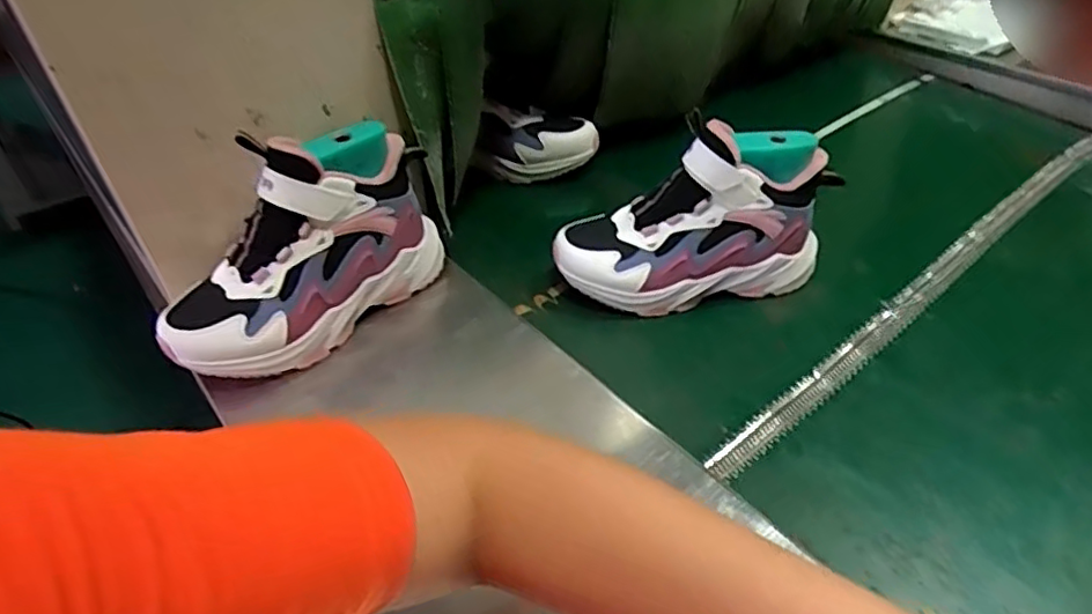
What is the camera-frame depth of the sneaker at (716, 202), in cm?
58.9
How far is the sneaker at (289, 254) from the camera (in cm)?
51.9
